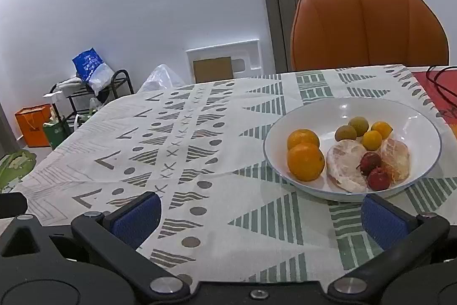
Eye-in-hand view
Imagine wiping the image blank with a sideways stroke beginning at the left border. Does the smooth round orange at (305,158) vanish ahead of the centre point?
No.
If the camera pans left, does the white plate at (323,116) leave the frame later or earlier than whatever is at the centre right now?
Earlier.
